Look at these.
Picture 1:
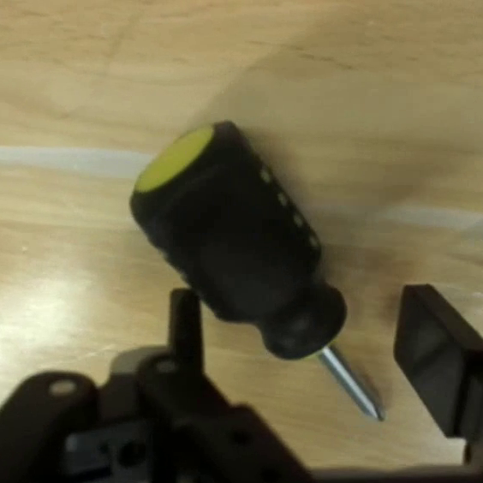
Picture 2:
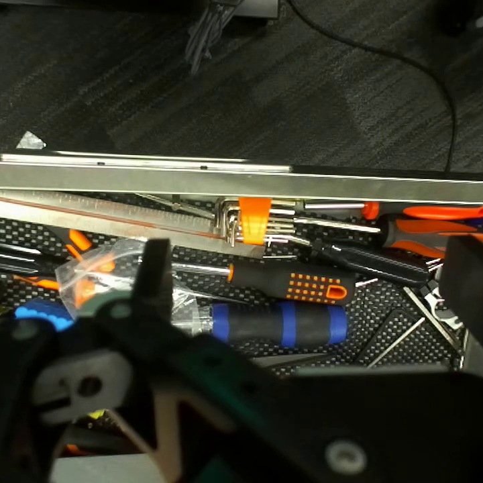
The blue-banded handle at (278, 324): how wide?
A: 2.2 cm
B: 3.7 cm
B
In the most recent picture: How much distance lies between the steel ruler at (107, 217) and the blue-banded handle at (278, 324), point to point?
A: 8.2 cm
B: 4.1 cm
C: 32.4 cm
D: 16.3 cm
D
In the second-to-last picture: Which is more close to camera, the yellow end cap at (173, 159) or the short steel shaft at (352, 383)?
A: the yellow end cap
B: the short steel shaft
A
